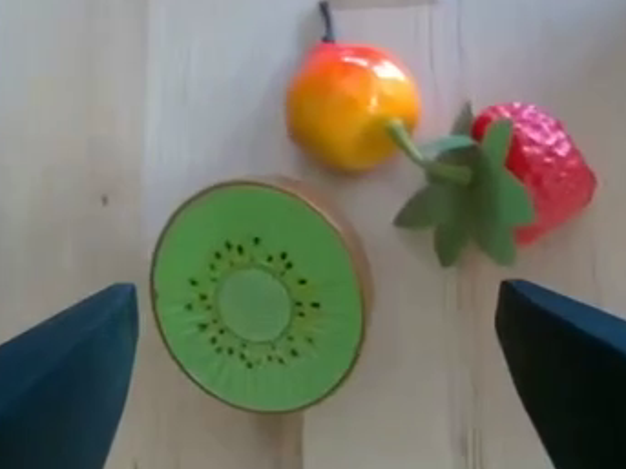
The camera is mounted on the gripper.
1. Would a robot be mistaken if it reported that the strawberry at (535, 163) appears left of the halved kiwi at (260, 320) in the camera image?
yes
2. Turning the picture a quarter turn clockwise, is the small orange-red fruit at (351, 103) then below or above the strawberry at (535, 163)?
above
